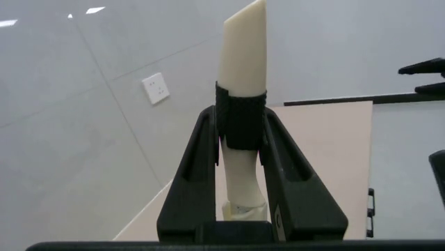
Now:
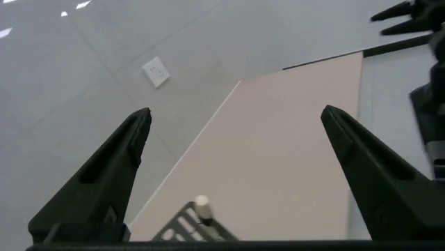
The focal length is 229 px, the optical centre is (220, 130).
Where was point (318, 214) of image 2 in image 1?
out of view
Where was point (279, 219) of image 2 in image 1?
out of view
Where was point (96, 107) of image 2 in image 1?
[81, 116]
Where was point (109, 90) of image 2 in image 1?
[100, 99]
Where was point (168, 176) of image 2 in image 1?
[149, 203]
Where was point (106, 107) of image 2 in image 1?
[92, 117]
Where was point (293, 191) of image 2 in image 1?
hidden
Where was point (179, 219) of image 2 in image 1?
out of view
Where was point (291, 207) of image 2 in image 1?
out of view
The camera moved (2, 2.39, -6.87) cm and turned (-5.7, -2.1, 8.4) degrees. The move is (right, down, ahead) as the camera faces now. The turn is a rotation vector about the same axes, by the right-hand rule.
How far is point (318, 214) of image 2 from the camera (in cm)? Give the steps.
Same point in image 1: out of view, so can't triangulate
Estimated depth ≈ 47.0 cm
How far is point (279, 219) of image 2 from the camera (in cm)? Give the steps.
Same point in image 1: out of view, so can't triangulate
Estimated depth ≈ 49.7 cm
